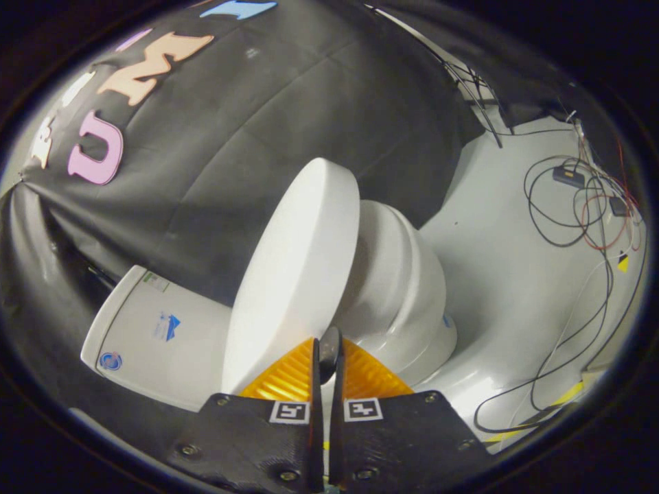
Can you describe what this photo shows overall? A fisheye view looks past a black gripper with orange fingers toward a white toilet with a tank. Behind it is a black cloth backdrop with colourful letters on it. Loose cables lie on a pale surface to the right.
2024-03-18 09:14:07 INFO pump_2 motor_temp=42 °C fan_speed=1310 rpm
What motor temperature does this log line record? The log line records a motor temperature of 42 °C.
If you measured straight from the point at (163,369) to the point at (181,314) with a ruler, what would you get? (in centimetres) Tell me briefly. About 16.9 centimeters, straight-line.
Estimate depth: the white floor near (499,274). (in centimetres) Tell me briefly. Roughly 42.4 centimeters.
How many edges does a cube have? A cube has 12 edges.
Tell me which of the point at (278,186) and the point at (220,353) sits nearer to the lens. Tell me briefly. The point at (220,353) is the nearer one.
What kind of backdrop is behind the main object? Black cloth with colourful letters
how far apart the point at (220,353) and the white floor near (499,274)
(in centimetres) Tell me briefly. They're about 67.5 centimeters apart.
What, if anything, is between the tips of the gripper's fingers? A small, dark, rounded object
